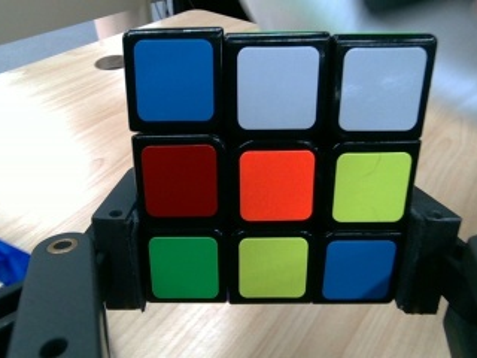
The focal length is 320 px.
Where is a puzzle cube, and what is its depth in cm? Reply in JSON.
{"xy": [278, 163], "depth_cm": 7.1}
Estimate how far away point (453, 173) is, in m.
0.271
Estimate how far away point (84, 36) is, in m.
2.169
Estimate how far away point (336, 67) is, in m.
0.065
